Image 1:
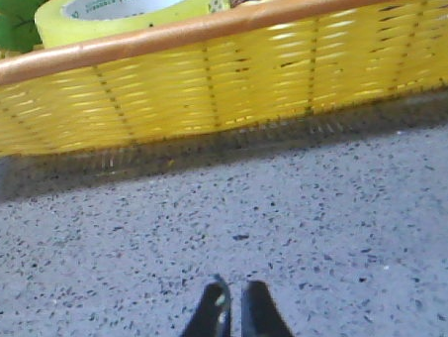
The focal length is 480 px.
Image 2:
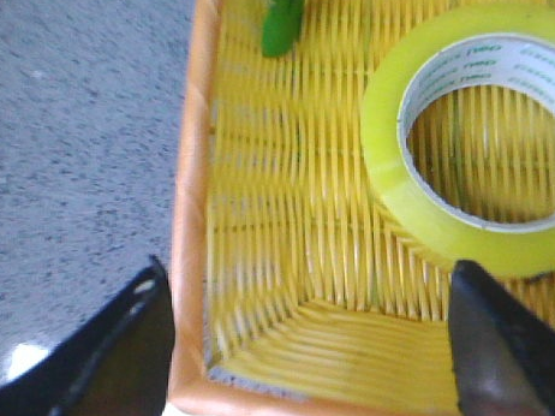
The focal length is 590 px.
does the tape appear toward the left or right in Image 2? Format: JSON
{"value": "right"}
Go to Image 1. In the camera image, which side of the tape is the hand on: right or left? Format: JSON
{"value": "right"}
